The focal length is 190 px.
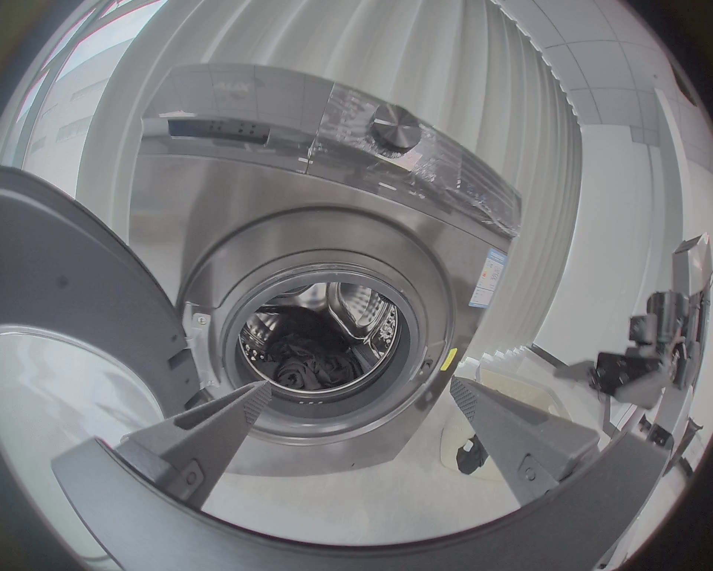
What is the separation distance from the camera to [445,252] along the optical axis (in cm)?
26.2

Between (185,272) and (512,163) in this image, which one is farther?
(512,163)

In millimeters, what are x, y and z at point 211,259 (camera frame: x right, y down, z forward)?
(-164, -29, 186)

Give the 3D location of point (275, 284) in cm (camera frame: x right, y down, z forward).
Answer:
(-9.5, -0.1, 21.6)

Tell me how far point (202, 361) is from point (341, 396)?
290 millimetres

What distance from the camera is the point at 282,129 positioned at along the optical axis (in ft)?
0.490

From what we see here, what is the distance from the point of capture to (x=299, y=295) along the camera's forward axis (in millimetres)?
533

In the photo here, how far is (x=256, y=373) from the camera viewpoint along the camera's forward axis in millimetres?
331

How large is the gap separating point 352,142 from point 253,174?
106 millimetres

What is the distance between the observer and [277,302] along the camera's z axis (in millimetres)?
530

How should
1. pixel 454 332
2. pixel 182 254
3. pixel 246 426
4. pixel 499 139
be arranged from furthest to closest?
pixel 499 139 > pixel 454 332 > pixel 182 254 > pixel 246 426

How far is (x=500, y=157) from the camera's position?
2.325 ft

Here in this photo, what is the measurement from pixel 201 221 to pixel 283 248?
9.7 cm

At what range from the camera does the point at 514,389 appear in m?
0.569

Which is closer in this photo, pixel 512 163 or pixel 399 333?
pixel 399 333

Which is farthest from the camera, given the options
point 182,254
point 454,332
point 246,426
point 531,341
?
point 531,341

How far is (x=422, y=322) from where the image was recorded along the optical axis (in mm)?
310

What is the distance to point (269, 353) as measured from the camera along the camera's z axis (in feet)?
1.675

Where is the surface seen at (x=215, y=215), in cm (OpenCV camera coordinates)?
(-14.8, -7.4, 16.9)

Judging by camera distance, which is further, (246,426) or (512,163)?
(512,163)

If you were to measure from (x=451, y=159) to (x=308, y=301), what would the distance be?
1.556 ft

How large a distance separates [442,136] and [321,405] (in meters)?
0.520

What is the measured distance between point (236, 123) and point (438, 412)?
111.2cm
